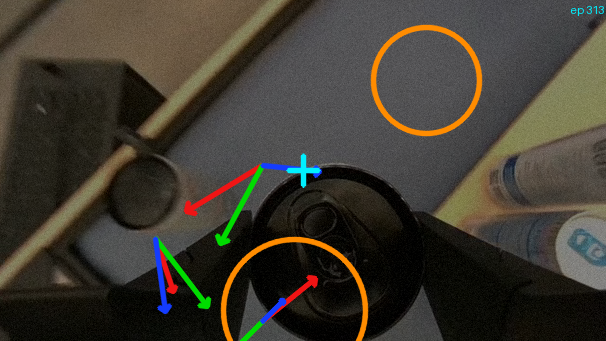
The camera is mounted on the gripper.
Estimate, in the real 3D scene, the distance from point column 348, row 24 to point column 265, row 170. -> 0.223 m
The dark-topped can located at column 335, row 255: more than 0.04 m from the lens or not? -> yep
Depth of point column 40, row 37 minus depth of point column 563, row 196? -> 1.054 m
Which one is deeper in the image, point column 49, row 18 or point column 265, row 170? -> point column 49, row 18
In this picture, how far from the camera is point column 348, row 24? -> 0.409 m
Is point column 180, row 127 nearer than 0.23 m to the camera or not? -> nope
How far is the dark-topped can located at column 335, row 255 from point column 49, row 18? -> 1.767 m
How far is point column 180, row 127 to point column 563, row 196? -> 0.383 m
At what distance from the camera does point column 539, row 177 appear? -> 0.260 m
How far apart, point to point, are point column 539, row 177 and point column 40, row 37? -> 1.758 m
